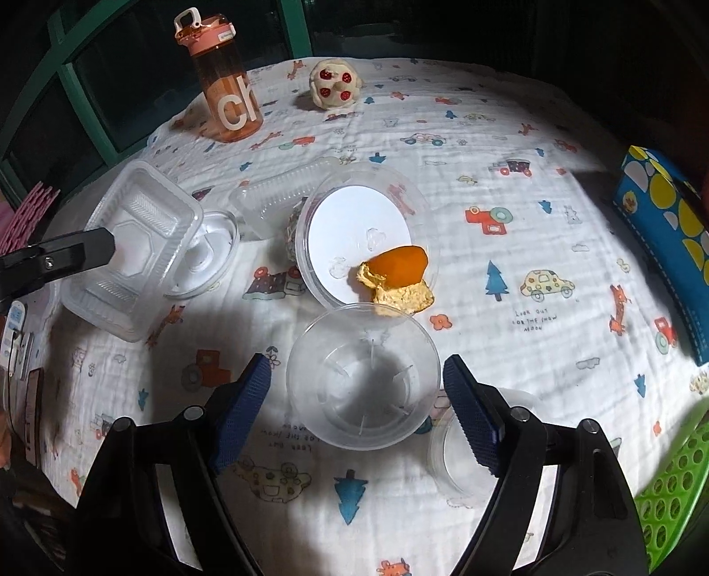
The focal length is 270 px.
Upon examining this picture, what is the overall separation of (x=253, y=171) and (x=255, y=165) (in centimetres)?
1.1

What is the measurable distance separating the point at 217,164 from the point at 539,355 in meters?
0.415

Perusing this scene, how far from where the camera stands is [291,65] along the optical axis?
0.415m

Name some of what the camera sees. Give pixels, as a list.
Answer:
- clear round cup [364,377]
- green mesh basket [674,488]
- round clear lid [354,225]

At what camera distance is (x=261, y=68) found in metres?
0.417

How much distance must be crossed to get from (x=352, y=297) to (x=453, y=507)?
132 millimetres

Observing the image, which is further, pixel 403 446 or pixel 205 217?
pixel 205 217

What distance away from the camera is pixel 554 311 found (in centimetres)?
15.4

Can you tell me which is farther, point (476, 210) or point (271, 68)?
point (271, 68)

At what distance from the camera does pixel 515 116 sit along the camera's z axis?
31.6 centimetres

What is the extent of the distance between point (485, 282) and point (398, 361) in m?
0.082

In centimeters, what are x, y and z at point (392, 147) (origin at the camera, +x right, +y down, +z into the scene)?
(4.0, -15.5, 27.6)

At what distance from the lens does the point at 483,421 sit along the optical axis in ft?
0.240

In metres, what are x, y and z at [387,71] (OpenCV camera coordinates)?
(0.063, -0.449, 0.440)

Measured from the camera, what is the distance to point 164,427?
0.061m

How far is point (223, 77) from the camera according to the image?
0.262 m

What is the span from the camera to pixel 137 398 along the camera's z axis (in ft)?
0.502

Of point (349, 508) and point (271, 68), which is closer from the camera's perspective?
point (349, 508)
